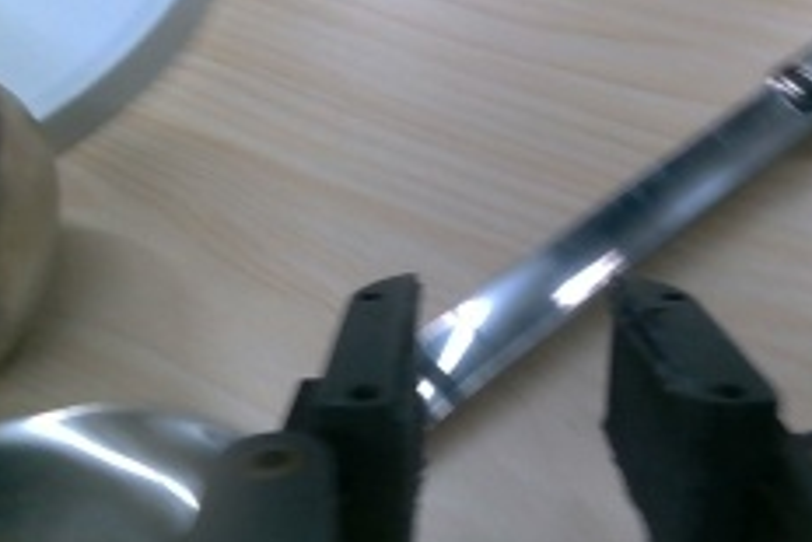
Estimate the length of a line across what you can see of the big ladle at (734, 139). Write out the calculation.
Actual span ≈ 1.6 cm
Edge pixels: (719, 119), (759, 172)
Apparent span = √((759 - 719)² + (172 - 119)²) = 66 px
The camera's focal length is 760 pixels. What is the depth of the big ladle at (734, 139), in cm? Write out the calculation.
Distance from the camera = focal length × actual span / apparent span = 760 × 1.6 / 66 = 18.4 cm
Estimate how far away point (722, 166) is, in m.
0.175
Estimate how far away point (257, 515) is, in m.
0.064
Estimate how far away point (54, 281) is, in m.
0.184
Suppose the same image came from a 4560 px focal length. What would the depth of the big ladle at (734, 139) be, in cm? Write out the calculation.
Distance from the camera = focal length × actual span / apparent span = 4560 × 1.6 / 66 = 110.5 cm
